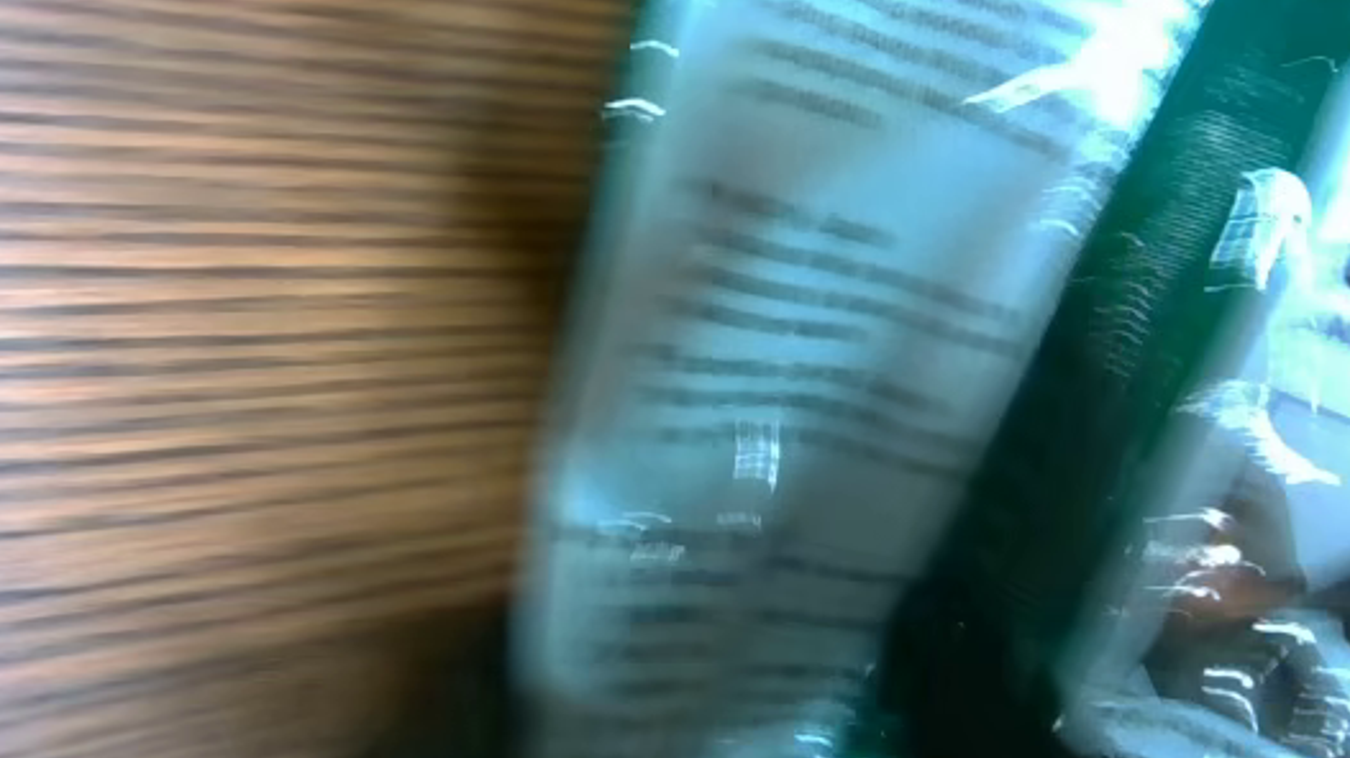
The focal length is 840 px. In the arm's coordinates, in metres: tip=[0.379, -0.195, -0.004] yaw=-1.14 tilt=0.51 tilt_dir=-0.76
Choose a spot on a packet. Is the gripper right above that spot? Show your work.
Packet: at (908, 42)
Spot straight below the gripper: (705, 642)
Offset right in the picture ≈ 0.018 m
Offset up in the picture ≈ 0.065 m
Picture right, in the arm's axes = (cos(yaw), sin(yaw)) = (cos(-1.14), sin(-1.14)) = (0.418, -0.909)
Picture up, in the arm's axes = (-sin(yaw), cos(yaw)) = (0.909, 0.418)
Move = offset right × picture right + offset up × picture up = 0.018 × (0.418, -0.909) + 0.065 × (0.909, 0.418) = (0.067, 0.011) m
New position = tip + move = (0.379, -0.195) + (0.067, 0.011) = (0.446, -0.184) m
Length of the move = √(0.067² + 0.011²) = 0.068 m
Lined up (within 0.02 m)? 0.068 ≥ 0.02, so no
